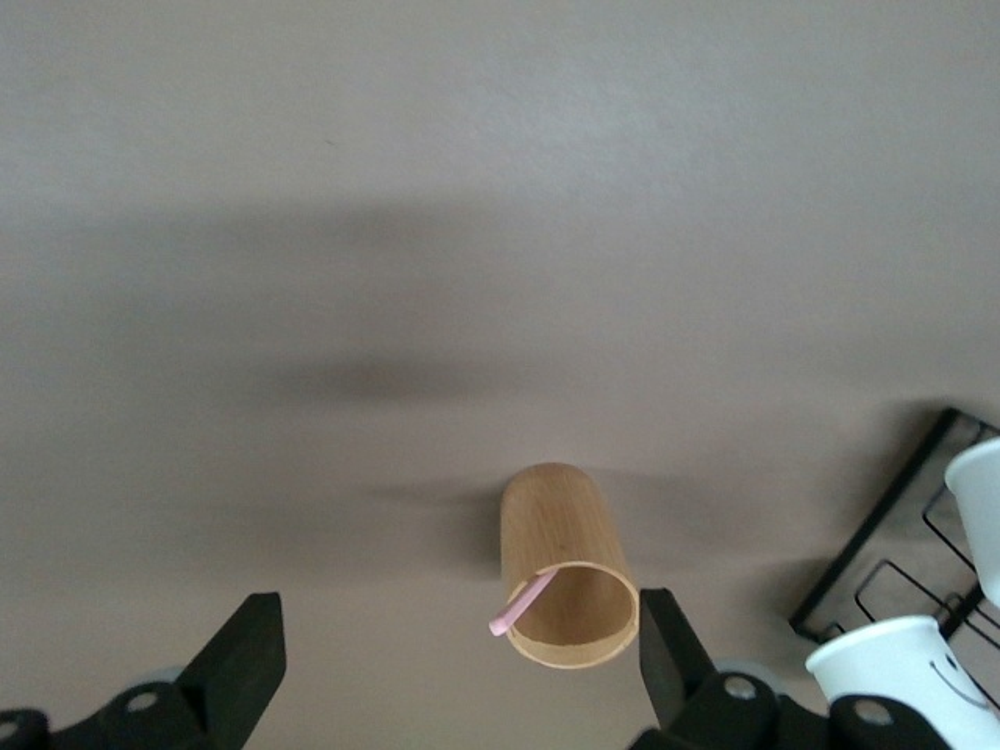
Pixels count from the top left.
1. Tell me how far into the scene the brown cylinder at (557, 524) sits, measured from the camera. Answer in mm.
383
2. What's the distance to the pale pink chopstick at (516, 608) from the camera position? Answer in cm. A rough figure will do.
35
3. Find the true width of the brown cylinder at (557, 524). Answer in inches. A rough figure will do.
3
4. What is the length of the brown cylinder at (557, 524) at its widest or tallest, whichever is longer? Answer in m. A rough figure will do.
0.14
